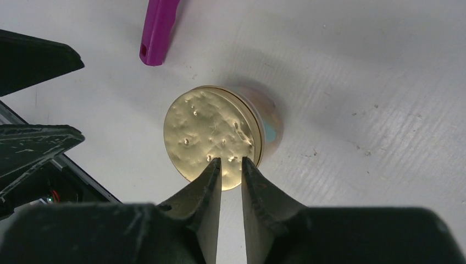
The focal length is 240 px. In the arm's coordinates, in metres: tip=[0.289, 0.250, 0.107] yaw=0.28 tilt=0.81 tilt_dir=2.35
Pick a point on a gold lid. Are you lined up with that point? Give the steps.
Gold lid: pixel (211, 126)
Spot straight below the gripper: (262, 144)
Gap right in the image ≈ -0.028 m
Gap up in the image ≈ 0.017 m
Image right, in the arm's axes = (cos(yaw), sin(yaw)) = (cos(0.28), sin(0.28)) = (0.961, 0.276)
Image up, in the arm's axes = (-sin(yaw), cos(yaw)) = (-0.276, 0.961)
Move = gap right × image right + gap up × image up = -0.028 × (0.961, 0.276) + 0.017 × (-0.276, 0.961) = (-0.032, 0.009) m
New position = tip + move = (0.289, 0.250) + (-0.032, 0.009) = (0.257, 0.259) m
Distance to move = √((-0.032)² + 0.009²) = 0.033 m
Lined up (within 0.02 m)? 0.033 ≥ 0.02, so no
